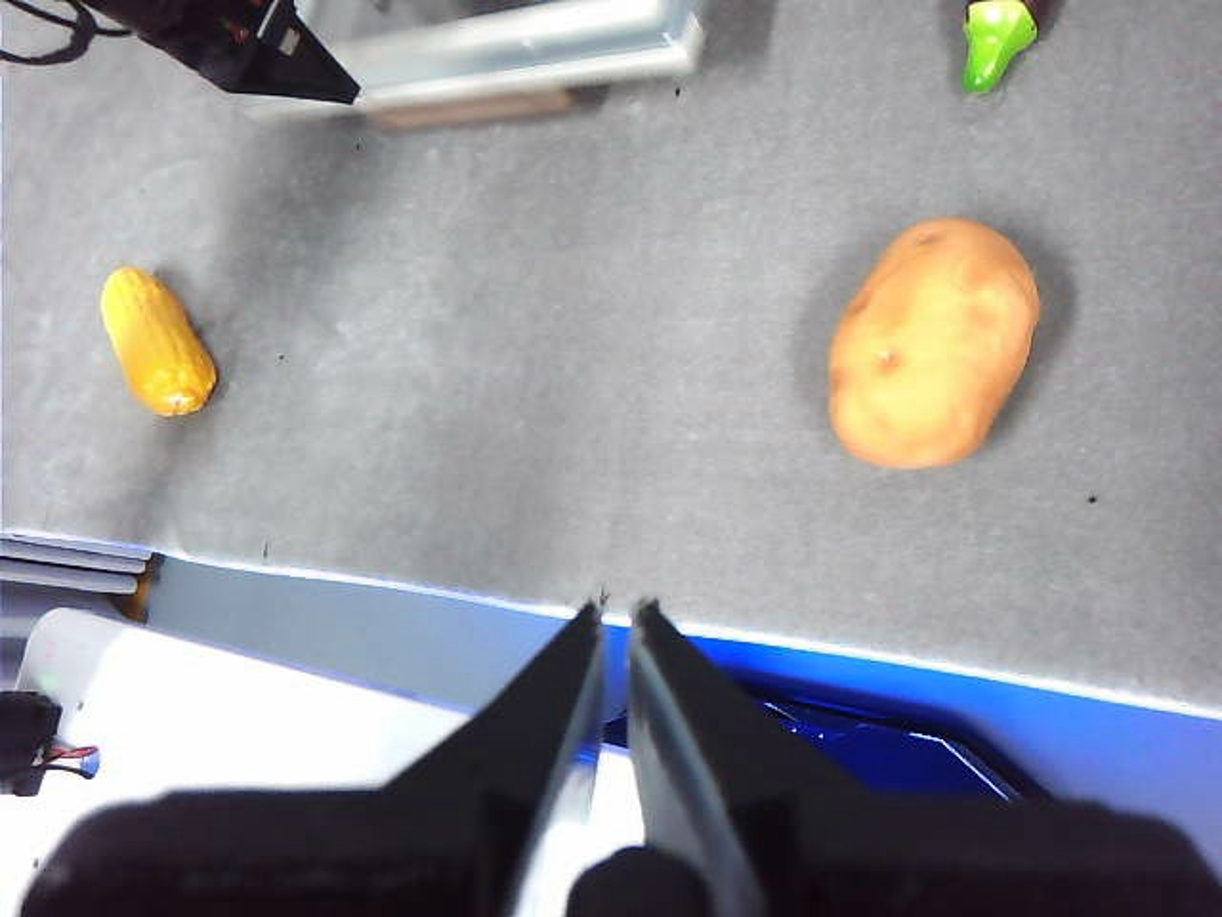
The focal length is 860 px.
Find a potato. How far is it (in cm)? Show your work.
Position in the image: (934, 342)
Endpoints: (866, 462), (996, 231)
Span in pixels = √((996 - 866)² + (462 - 231)²) = 265 px
Real span ≈ 9.1 cm
Depth = focal length × real span / span in pixels = 860 × 9.1 / 265 = 29.5 cm
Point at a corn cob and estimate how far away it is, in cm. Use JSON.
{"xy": [159, 342], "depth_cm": 52.2}
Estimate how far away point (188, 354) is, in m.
0.525
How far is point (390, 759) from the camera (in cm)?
42.1
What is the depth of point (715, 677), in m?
0.103
